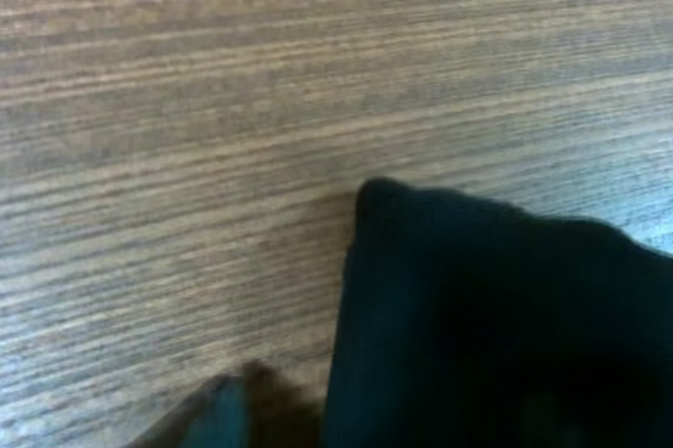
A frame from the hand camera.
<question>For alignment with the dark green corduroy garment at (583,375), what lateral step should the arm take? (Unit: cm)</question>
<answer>Maybe 4.2 cm to the right.</answer>
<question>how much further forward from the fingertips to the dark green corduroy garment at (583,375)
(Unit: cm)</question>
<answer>Approx. 1.8 cm.</answer>
